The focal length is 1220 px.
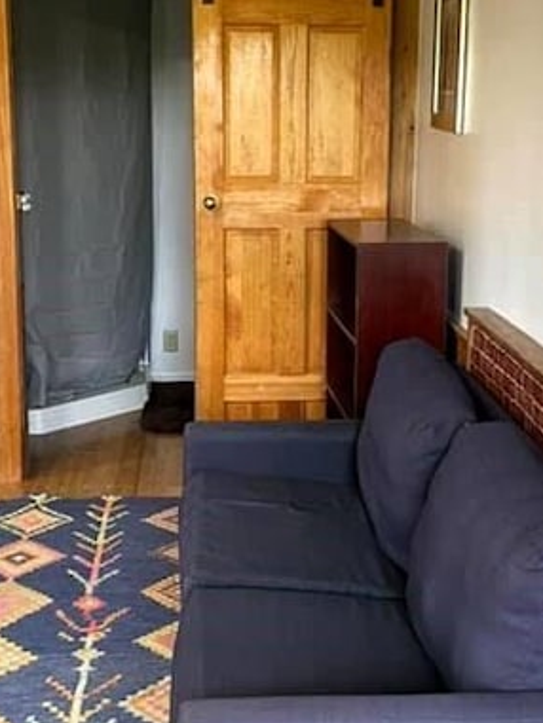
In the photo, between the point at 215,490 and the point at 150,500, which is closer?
the point at 215,490

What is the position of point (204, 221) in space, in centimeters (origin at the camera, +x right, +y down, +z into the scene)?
(-25, -51, 447)

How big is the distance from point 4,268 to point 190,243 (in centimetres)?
123

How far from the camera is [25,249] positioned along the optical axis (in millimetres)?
5269

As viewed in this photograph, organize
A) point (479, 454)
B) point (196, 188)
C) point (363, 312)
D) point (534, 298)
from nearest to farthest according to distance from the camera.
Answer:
point (479, 454) < point (534, 298) < point (363, 312) < point (196, 188)

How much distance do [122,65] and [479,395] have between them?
2.90 meters

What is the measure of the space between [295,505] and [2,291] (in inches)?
75.3

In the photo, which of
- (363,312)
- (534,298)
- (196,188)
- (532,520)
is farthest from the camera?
(196,188)

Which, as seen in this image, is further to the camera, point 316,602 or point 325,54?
point 325,54

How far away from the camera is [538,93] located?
2.78m

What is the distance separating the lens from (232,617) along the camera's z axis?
2401 millimetres

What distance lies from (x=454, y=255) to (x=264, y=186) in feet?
3.24

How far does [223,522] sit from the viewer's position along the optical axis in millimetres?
2881

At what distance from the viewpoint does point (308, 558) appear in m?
2.70

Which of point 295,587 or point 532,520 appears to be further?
point 295,587

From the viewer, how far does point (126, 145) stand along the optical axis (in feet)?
17.6

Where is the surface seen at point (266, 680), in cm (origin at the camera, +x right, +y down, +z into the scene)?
(-1, 55, 214)

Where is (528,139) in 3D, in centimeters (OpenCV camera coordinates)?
(61, -53, 288)

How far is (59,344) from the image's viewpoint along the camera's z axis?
5390 mm

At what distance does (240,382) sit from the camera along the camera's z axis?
4595 mm

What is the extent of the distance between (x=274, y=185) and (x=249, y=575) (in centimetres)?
217

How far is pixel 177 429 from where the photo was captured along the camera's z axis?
526 cm

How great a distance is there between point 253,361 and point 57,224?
1266 millimetres
